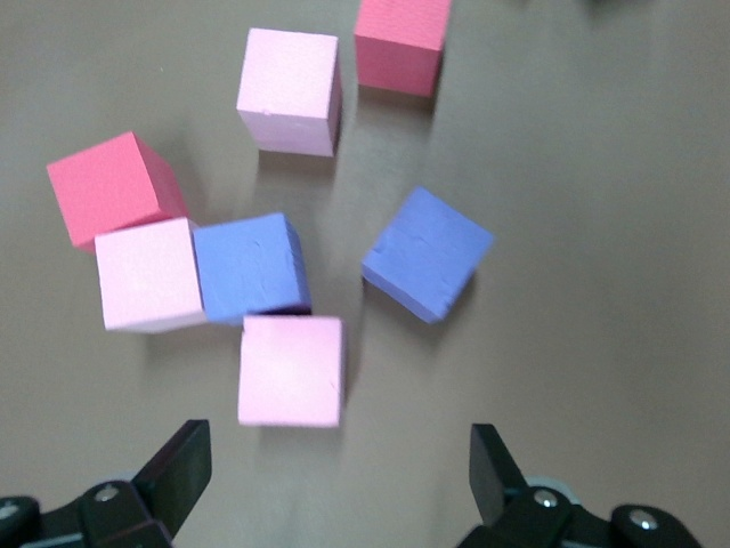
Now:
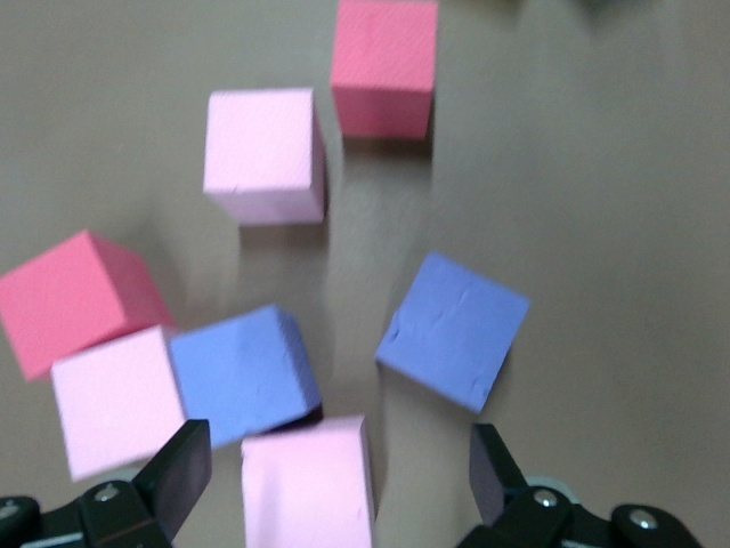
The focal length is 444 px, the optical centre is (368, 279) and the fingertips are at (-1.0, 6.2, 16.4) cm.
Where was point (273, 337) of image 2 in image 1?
[279, 237]
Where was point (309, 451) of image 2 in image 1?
[298, 331]
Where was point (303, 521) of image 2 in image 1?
[287, 384]
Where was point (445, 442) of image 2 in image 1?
[411, 353]
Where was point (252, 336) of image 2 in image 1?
[262, 235]
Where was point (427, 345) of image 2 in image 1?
[406, 259]
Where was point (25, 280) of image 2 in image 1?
[79, 165]
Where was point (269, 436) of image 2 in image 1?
[266, 317]
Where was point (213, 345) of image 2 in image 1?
[229, 238]
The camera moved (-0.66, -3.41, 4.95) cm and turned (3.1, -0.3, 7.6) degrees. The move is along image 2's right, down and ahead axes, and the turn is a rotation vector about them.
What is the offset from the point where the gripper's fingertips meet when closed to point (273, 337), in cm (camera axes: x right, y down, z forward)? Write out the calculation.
Match in image 1: (279, 237)
Lens distortion: small
Without the rotation = (279, 237) rotated by (-3.1, 0.3, -7.6) degrees = (279, 273)
Shift in y = 273 - 337 = -64 px
Pixels from centre = 273 - 279 = -6 px
Depth = (focal length · move down - pixels from centre · move ahead) / shift = (444 · (-3.41) - (-6) · 4.95) / (-64) = (-1514.04 - (-29.7)) / (-64) = -1484.34 / (-64) = 23.2 cm
Right of the camera = (x - centre x) · depth / focal length = (273 - 368) · 23.2 / 444 = -5.0 cm
Down from the camera = (y - centre y) · depth / focal length = (337 - 279) · 23.2 / 444 = 3.0 cm
From the fingertips = (right, down, depth) - fingertips = (-5.0, 3.0, 23.2) - (-1.0, 6.2, 16.4) = (-4.0, -3.2, 6.8) cm
Between the fingers? no
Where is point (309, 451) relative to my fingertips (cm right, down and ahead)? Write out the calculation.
Match in image 1: (298, 331)
Lens distortion: small
Without the rotation = (298, 331) rotated by (-3.1, 0.3, -7.6) degrees = (309, 364)
Shift in y = 364 - 451 = -87 px
Pixels from centre = 364 - 279 = 85 px
Depth = (focal length · move down - pixels from centre · move ahead) / shift = (444 · (-3.41) - 85 · 4.95) / (-87) = (-1514.04 - 420.75) / (-87) = -1934.79 / (-87) = 22.2 cm
Right of the camera = (x - centre x) · depth / focal length = (309 - 368) · 22.2 / 444 = -2.9 cm
Down from the camera = (y - centre y) · depth / focal length = (451 - 279) · 22.2 / 444 = 8.6 cm
From the fingertips = (right, down, depth) - fingertips = (-2.9, 8.6, 22.2) - (-1.0, 6.2, 16.4) = (-1.9, 2.4, 5.8) cm
Between the fingers? no
